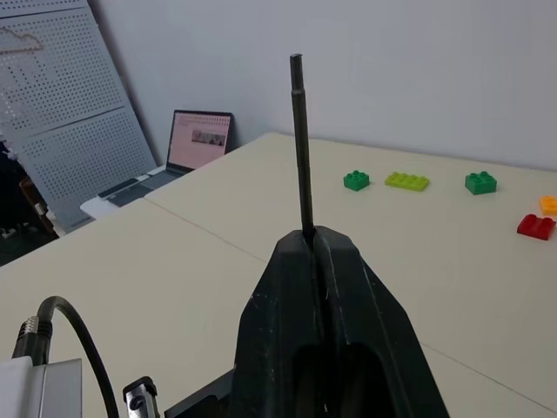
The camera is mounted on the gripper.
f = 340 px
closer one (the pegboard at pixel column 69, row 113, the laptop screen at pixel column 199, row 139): the laptop screen
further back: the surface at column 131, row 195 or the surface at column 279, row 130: the surface at column 131, row 195
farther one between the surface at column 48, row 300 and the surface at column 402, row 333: the surface at column 48, row 300
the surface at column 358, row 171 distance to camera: 597 millimeters
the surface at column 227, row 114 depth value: 1016 millimeters
